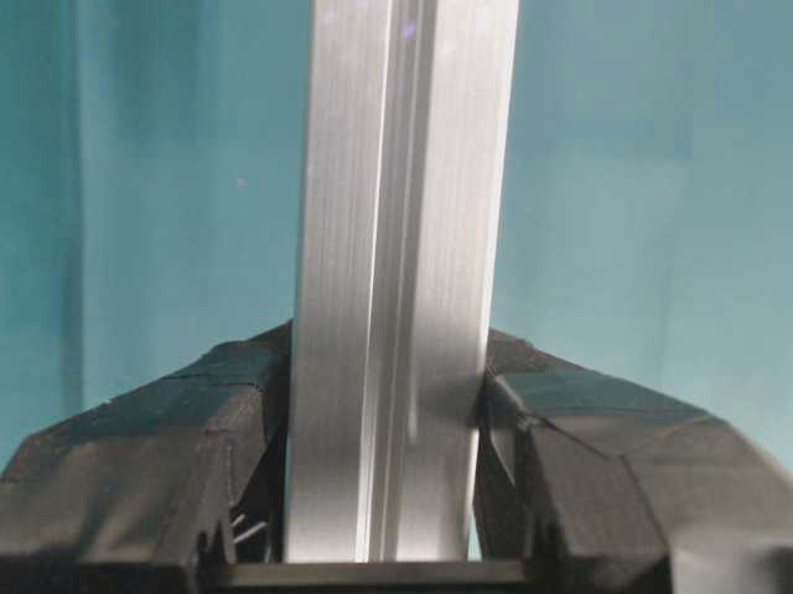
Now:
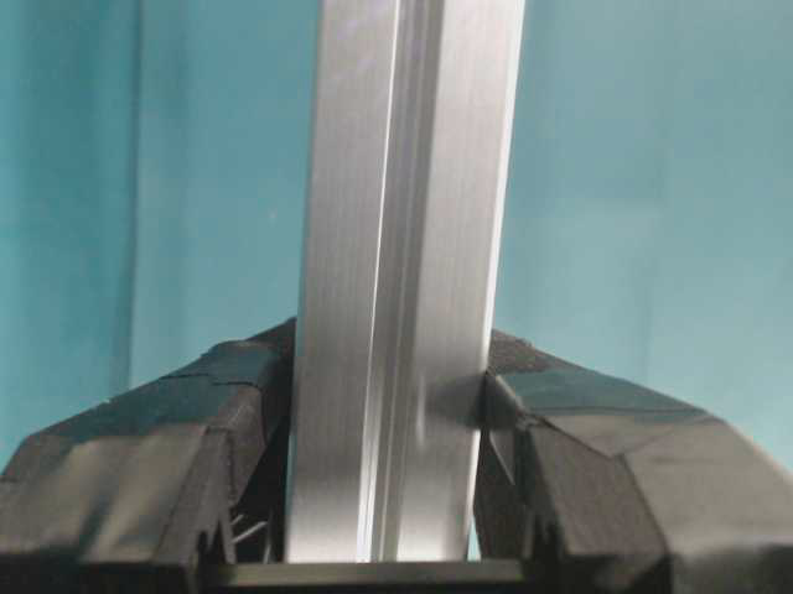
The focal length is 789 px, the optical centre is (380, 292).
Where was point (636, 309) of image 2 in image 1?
[652, 284]
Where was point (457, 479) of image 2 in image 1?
moved
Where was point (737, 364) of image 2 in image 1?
[765, 343]
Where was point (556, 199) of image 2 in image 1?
[563, 163]
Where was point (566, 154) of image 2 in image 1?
[574, 111]
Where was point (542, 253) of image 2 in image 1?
[547, 222]
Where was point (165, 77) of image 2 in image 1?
[121, 30]
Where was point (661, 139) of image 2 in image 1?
[680, 92]
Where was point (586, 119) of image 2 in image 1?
[597, 71]
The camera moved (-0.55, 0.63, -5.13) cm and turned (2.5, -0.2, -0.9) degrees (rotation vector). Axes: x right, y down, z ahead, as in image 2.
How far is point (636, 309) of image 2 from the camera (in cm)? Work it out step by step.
Same point in image 1: (652, 284)
Lens distortion: small
Without the rotation = (652, 284) rotated by (-2.5, 0.2, 0.9) degrees = (655, 323)
Shift in x = 655 - 636 = 19 px
Pixels from centre = 655 - 380 = 275 px
Depth = (focal length × move right - pixels from centre × move ahead) / shift = (789 × (-0.55) - 275 × (-5.13)) / 19 = (-433.95 - (-1410.75)) / 19 = 976.8 / 19 = 51.4 cm
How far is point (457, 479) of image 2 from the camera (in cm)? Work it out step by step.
Same point in image 1: it moved, so can't triangulate
Depth by eye ≈ 12.2 cm
